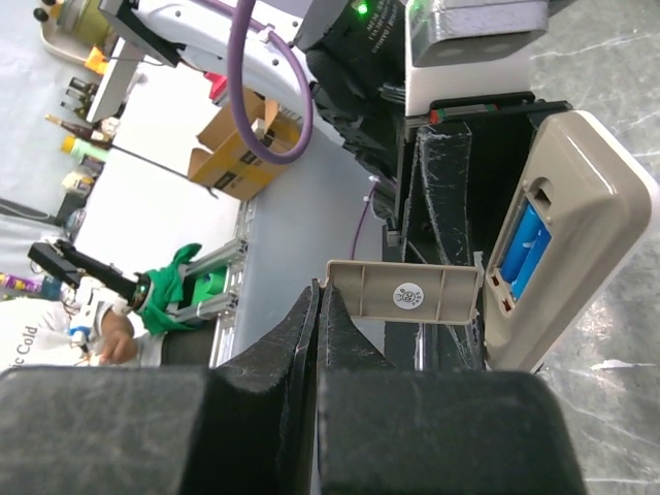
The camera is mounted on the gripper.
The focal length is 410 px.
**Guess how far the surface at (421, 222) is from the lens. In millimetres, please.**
roughly 222 mm

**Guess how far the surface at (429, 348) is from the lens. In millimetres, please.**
roughly 445 mm

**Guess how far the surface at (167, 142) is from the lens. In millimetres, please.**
roughly 1854 mm

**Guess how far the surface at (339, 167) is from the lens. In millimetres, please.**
roughly 703 mm

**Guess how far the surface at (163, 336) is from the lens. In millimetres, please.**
roughly 996 mm

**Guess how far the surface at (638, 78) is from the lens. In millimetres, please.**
roughly 379 mm

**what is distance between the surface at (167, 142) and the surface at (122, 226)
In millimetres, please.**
roughly 452 mm

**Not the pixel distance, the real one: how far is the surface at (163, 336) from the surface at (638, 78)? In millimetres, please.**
roughly 1019 mm

